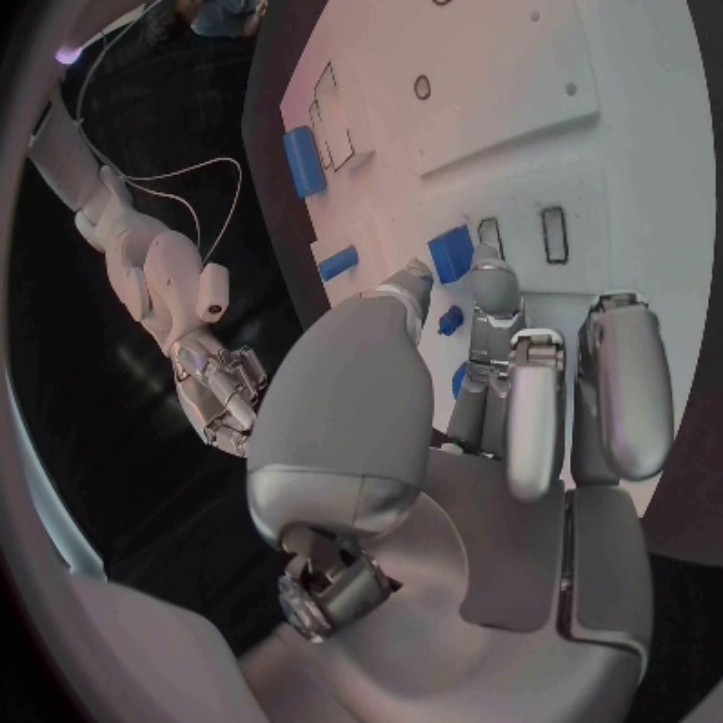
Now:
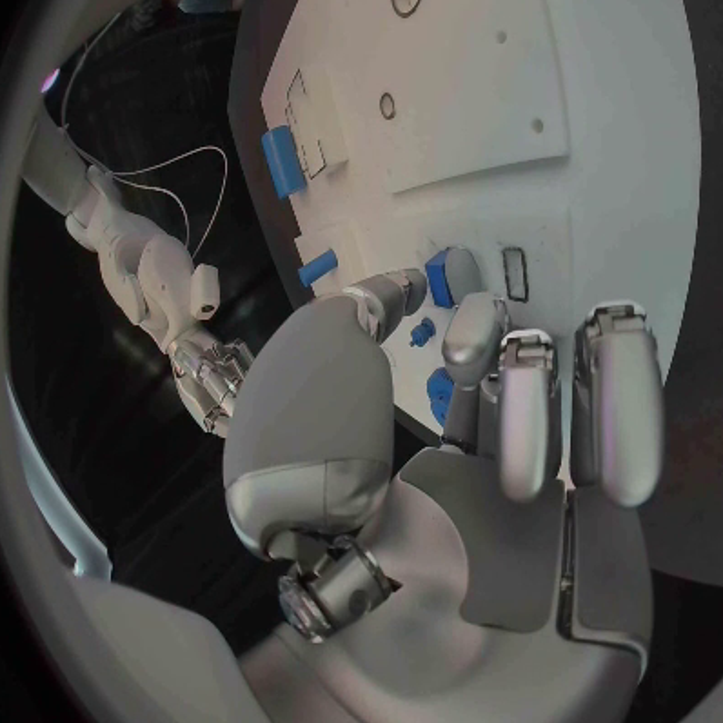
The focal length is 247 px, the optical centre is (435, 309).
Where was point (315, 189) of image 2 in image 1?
[335, 188]
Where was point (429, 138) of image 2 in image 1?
[465, 112]
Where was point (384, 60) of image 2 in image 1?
[419, 46]
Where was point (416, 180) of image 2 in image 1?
[451, 155]
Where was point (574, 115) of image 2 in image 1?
[601, 80]
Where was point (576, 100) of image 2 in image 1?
[602, 67]
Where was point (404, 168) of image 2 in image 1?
[437, 145]
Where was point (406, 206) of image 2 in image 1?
[436, 187]
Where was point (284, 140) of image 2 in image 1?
[305, 139]
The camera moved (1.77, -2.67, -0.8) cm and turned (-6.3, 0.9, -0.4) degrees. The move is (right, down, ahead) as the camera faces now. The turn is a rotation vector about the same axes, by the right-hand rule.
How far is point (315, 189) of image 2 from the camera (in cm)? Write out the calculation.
In image 1: (335, 188)
Lens distortion: too large to triangulate
Depth: about 22.2 cm
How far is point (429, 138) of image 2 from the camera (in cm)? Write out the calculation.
In image 1: (465, 112)
Lens distortion: too large to triangulate
Depth: about 11.2 cm
